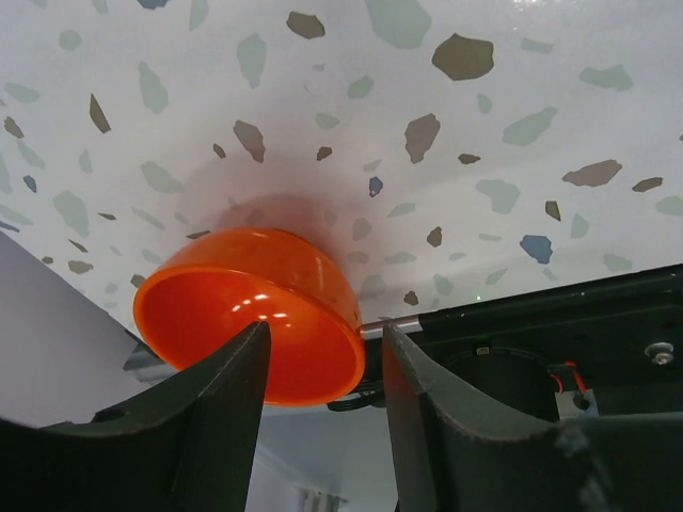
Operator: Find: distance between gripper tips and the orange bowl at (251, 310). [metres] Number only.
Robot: 0.106
